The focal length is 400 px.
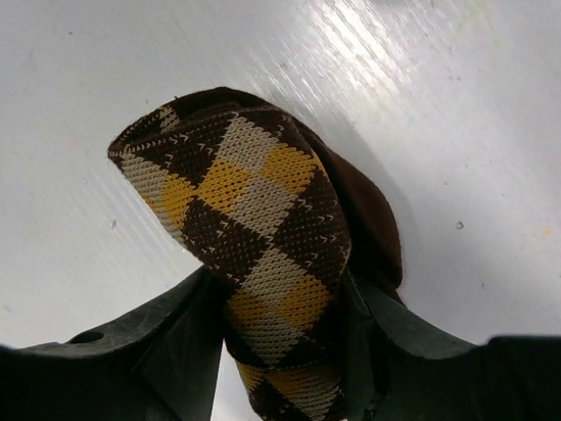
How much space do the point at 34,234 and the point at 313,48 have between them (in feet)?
0.49

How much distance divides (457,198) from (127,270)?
14.1 cm

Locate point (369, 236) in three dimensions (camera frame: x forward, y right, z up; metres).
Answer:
(0.134, 0.030, -0.009)

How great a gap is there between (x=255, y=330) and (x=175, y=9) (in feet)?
0.40

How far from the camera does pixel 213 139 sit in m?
0.11

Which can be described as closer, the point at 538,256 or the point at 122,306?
the point at 538,256

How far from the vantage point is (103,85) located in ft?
0.55

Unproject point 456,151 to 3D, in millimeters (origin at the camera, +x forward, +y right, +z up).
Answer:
(142, 63, 21)

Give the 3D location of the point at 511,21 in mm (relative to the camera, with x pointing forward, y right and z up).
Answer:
(131, 77, 63)

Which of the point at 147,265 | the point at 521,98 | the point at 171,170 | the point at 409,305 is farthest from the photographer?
the point at 147,265

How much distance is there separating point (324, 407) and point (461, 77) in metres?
0.12

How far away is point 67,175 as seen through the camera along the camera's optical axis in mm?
179

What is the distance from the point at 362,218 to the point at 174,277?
0.294ft

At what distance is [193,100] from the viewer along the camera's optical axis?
0.12 metres

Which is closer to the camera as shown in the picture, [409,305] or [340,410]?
[340,410]

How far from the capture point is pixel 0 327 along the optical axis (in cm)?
20.3

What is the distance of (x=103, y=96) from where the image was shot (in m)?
0.17

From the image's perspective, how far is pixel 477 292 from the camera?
5.85 inches

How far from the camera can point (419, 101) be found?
14.2 cm

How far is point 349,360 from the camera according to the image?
0.352ft

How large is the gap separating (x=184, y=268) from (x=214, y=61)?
0.281ft

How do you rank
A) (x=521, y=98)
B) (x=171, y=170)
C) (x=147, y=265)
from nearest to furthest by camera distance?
(x=171, y=170) → (x=521, y=98) → (x=147, y=265)

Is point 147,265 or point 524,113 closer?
point 524,113
